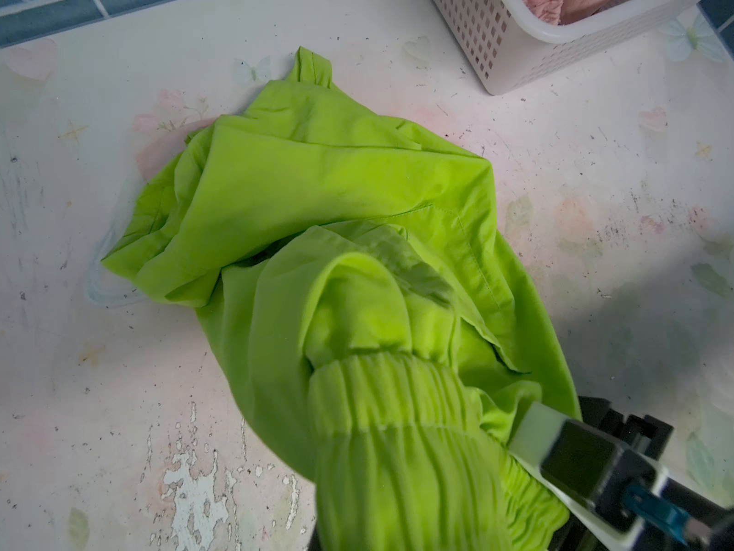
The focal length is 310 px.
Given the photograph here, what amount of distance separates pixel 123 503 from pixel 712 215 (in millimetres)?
675

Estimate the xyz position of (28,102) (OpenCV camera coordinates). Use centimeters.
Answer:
(-35.6, -17.1, 32.0)

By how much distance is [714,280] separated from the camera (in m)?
0.37

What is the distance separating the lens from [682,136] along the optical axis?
41.1cm

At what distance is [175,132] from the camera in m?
0.33

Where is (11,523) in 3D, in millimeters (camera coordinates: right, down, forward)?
(-301, 194, 228)

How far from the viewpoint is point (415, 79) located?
38.3cm

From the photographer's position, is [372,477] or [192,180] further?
[192,180]

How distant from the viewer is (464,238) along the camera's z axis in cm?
31.0

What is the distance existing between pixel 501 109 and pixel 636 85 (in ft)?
0.60

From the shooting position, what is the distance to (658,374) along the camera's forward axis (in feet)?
1.08

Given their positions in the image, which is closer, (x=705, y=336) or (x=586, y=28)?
(x=586, y=28)

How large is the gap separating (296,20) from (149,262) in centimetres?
31.6

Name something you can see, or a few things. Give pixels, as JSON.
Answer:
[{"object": "gathered elastic waistband", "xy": [397, 405]}]

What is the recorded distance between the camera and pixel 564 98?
40.3 centimetres

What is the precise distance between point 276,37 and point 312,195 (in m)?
0.23

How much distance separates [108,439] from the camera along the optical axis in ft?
0.83

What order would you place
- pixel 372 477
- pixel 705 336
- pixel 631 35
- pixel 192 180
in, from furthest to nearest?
pixel 631 35 → pixel 705 336 → pixel 192 180 → pixel 372 477
